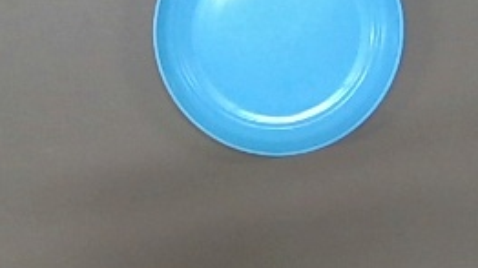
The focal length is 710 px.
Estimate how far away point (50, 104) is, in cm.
59.3
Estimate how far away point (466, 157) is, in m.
0.596
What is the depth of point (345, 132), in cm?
57.2
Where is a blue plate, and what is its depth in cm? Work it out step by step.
Pixel: (280, 15)
Opposite edges: (154, 31), (402, 31)
Size in pixels = 402 − 154 = 248 px
Actual size ≈ 19.7 cm
Depth = focal length × actual size / size in pixels = 710 × 19.7 / 248 = 56.4 cm
